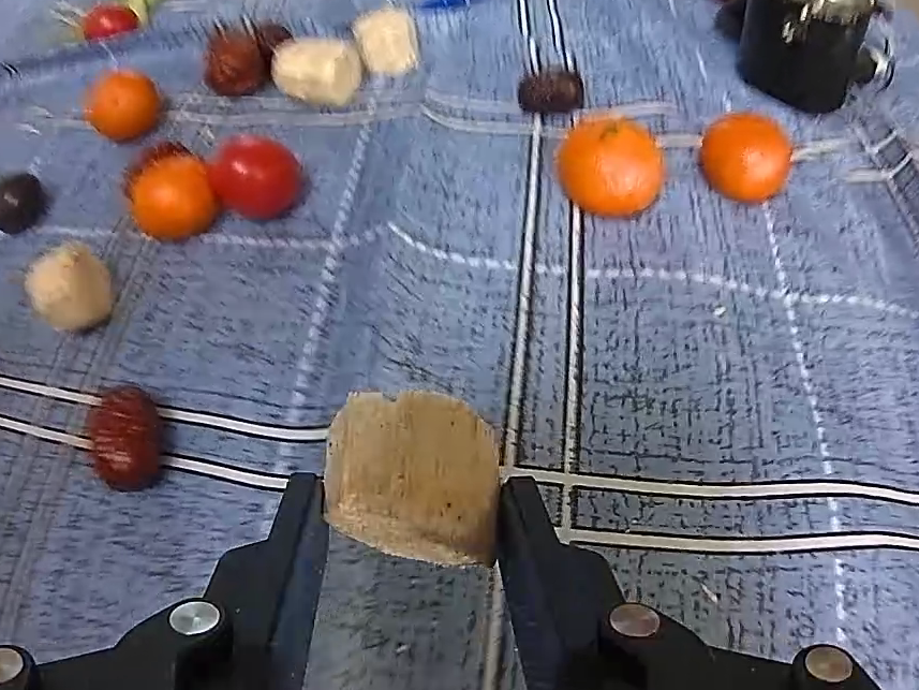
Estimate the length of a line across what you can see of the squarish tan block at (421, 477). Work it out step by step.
Real span ≈ 3.0 cm
Edge pixels: (325, 470), (499, 483)
Span in the image = √((499 − 325)² + (483 − 470)²) = 174 px
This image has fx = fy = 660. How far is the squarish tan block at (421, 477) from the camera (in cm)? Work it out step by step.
Distance = focal length × real span / span in the image = 660 × 3.0 / 174 = 11.4 cm
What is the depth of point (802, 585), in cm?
13.1
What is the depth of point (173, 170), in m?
0.22
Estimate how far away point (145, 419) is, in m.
0.17
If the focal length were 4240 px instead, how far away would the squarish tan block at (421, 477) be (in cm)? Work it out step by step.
Distance = focal length × real span / span in the image = 4240 × 3.0 / 174 = 73.1 cm
